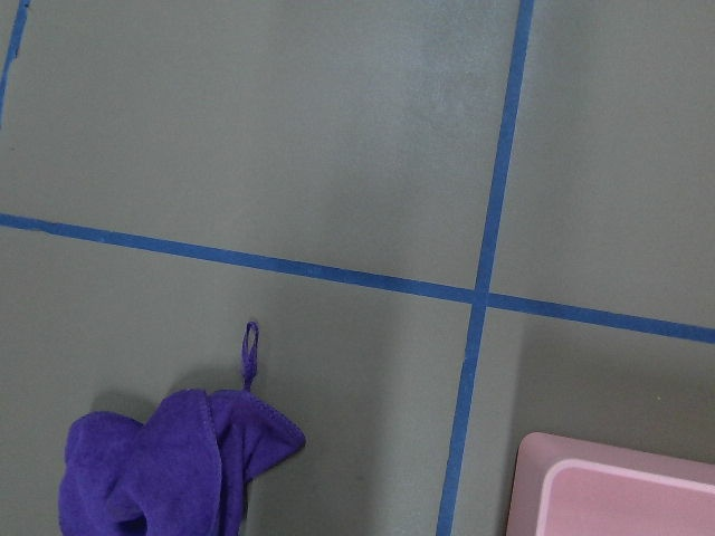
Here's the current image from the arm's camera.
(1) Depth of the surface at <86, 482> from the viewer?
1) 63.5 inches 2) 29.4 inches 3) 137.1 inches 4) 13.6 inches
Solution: 4
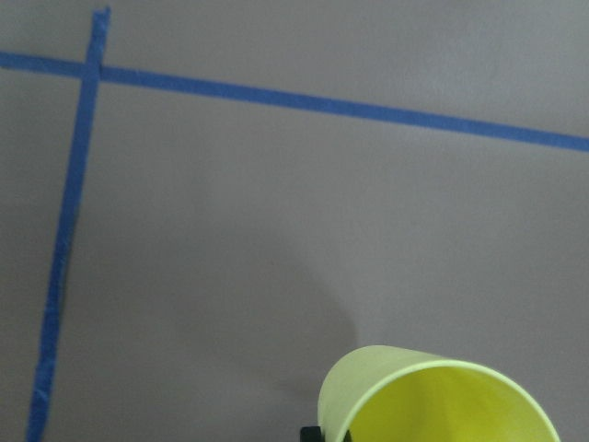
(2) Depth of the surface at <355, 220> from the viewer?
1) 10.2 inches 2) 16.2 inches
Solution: 1
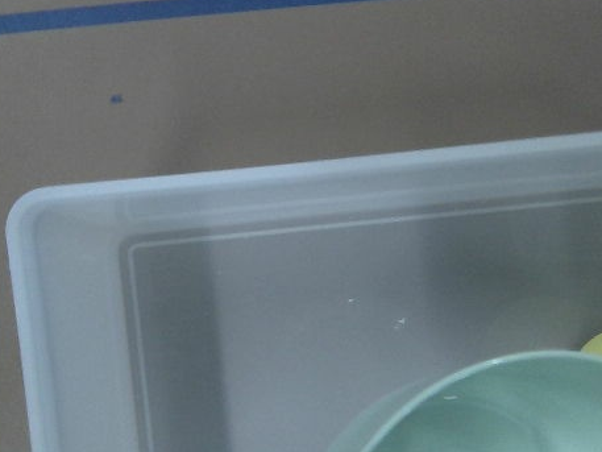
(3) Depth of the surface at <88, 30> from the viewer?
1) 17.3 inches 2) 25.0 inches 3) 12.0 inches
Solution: 3
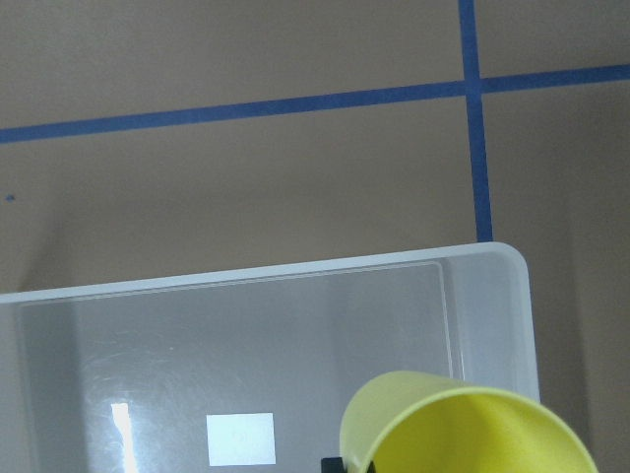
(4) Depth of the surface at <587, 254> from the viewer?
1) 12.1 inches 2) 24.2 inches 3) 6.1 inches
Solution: 1
